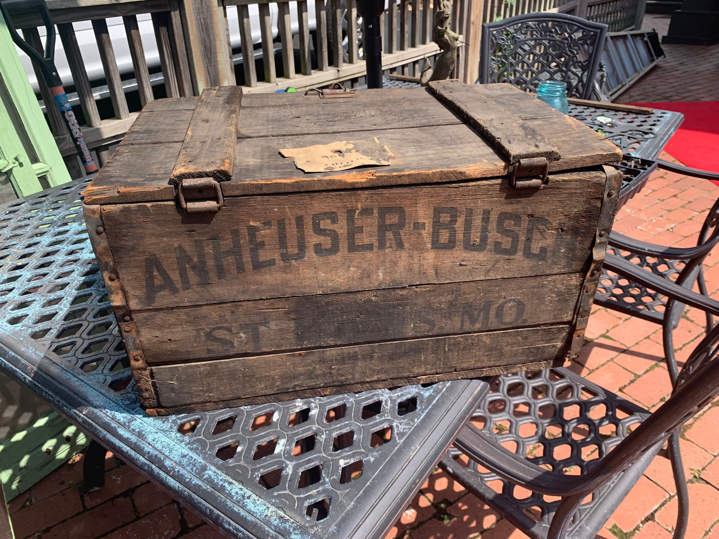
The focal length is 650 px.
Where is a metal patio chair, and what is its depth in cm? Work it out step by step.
Position in the image: (543, 52)
Opposite edges: (482, 52), (600, 52)
Size in the image = 600 - 482 = 118 px
Actual size ≈ 41.6 cm
Distance from the camera = focal length · actual size / size in the image = 650 · 41.6 / 118 = 229.2 cm
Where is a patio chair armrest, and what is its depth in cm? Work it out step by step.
Position in the image: (516, 466)
Opposite edges: (456, 439), (588, 492)
Size in the image = √((588 - 456)² + (492 - 439)²) = 142 px
Actual size ≈ 22.2 cm
Distance from the camera = focal length · actual size / size in the image = 650 · 22.2 / 142 = 101.6 cm
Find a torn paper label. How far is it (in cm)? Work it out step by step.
Position in the image: (338, 155)
Opposite edges: (282, 155), (390, 152)
Size in the image = √((390 - 282)² + (155 - 152)²) = 108 px
Actual size ≈ 15.0 cm
Distance from the camera = focal length · actual size / size in the image = 650 · 15.0 / 108 = 90.3 cm
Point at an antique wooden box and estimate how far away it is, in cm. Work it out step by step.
Position in the image: (346, 238)
Opposite edges: (98, 260), (612, 217)
Size in the image = √((612 - 98)² + (260 - 217)²) = 516 px
Actual size ≈ 74.9 cm
Distance from the camera = focal length · actual size / size in the image = 650 · 74.9 / 516 = 94.4 cm
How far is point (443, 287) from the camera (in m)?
0.98
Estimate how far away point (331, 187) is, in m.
0.87
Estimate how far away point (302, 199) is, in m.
0.87
